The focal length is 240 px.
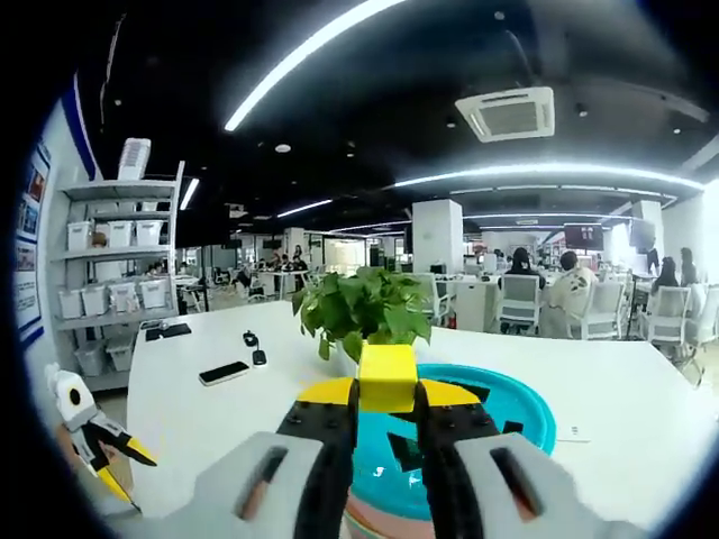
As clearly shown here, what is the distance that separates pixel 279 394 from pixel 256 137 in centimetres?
312.7

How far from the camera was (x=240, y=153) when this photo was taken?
267.8cm

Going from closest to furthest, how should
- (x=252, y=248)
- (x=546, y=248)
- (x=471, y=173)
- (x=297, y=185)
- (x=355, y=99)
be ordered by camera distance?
(x=355, y=99) → (x=471, y=173) → (x=297, y=185) → (x=546, y=248) → (x=252, y=248)

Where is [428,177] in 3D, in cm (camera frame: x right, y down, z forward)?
(85.7, -168.5, 380.6)

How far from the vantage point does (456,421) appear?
68 millimetres

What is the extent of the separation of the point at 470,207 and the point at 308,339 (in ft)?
18.263

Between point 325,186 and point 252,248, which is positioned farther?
point 252,248

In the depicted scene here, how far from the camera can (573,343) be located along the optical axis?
662 mm

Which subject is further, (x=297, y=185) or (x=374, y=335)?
(x=297, y=185)

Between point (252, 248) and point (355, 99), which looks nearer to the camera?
point (355, 99)

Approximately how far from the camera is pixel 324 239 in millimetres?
5581

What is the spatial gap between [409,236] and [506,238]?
2.451 m

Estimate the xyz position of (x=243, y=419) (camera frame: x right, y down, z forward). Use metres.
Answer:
(-0.288, 0.307, 0.370)

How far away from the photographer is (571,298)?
1.730m

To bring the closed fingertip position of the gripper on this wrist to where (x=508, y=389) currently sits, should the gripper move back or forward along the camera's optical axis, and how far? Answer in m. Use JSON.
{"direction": "forward", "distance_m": 0.068}

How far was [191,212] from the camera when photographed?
1632 mm

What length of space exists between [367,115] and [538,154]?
2501 mm

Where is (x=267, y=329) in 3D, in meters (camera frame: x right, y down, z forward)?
(-0.530, 0.260, 1.018)

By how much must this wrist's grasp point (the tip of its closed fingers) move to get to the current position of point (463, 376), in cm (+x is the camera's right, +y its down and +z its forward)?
(8.3, 5.9, 10.9)

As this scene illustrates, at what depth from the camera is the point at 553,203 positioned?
4.520 meters

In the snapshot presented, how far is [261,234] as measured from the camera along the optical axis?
580.3cm

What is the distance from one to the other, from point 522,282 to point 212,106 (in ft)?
12.583

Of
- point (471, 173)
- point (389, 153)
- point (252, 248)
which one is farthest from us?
point (252, 248)

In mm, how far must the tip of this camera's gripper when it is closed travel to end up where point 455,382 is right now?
140

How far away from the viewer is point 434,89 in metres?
1.702

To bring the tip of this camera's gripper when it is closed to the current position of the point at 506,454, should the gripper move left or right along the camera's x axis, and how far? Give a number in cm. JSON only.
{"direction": "right", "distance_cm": 2.4}

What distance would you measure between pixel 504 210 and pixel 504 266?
5.244ft
